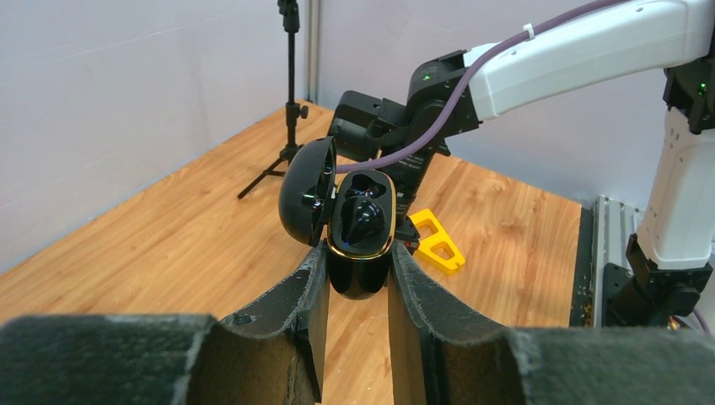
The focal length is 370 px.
Tell me which of pixel x=539, y=262 and pixel x=362, y=128 is more distant from the lens. Answer in JSON. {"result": "pixel x=539, y=262"}
How far away from the viewer does pixel x=186, y=142 sit, in inches? Answer in JSON. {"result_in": 26.7}
Please report the distance between the lens and pixel x=680, y=62. I need it in inches. Answer in JSON. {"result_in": 11.7}
I'm trying to tell which is farther from the camera, pixel x=518, y=86 or pixel x=182, y=155. Answer in JSON. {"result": "pixel x=182, y=155"}
Depth estimate for pixel x=454, y=225, please. I need it in inches. Answer in JSON. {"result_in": 25.7}
Work out how far pixel x=680, y=62 is from pixel x=362, y=128. I need it in inches. Answer in JSON. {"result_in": 11.2}
